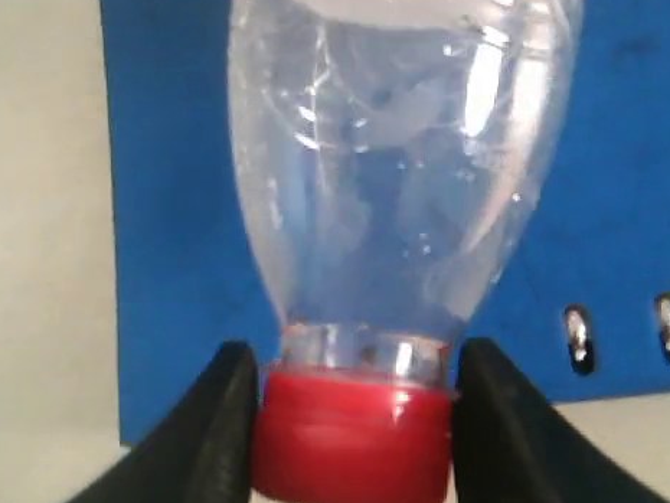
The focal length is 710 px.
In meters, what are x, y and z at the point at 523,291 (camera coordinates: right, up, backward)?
(0.046, -0.010, -0.175)

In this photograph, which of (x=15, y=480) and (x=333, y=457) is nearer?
(x=333, y=457)

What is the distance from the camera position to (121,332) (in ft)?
0.669

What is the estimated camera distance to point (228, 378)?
0.340ft

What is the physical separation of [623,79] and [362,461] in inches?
4.67

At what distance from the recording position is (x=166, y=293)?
0.199m

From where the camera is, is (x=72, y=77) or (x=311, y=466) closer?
(x=311, y=466)

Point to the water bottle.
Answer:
(404,133)

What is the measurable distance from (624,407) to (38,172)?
19.1 cm

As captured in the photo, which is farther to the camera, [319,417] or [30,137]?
[30,137]

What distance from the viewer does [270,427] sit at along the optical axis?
10.7cm

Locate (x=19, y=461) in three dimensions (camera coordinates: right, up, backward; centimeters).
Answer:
(-10.2, -6.8, -24.1)

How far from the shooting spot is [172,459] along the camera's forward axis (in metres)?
0.084

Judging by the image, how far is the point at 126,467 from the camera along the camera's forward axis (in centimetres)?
8.3

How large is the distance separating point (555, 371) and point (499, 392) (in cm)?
8.2

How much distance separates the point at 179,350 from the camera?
0.647 ft

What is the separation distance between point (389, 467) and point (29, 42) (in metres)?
0.201

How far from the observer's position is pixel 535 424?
0.089 meters
